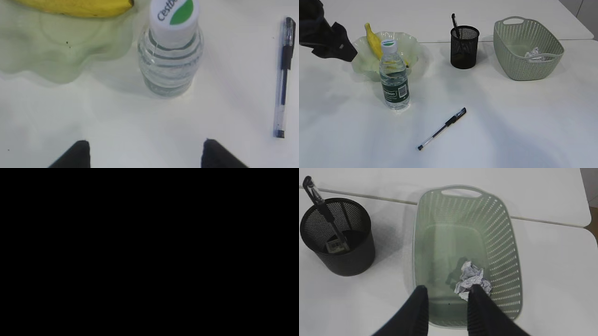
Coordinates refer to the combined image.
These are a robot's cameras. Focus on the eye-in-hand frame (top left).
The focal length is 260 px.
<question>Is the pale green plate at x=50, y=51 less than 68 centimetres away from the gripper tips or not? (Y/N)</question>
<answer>Y</answer>
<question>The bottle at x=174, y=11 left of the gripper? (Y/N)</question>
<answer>N</answer>
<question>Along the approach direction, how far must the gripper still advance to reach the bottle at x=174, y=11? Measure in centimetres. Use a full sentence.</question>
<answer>Depth-wise, along the approach, the bottle at x=174, y=11 lies in front of the fingers by 6.8 centimetres.</answer>
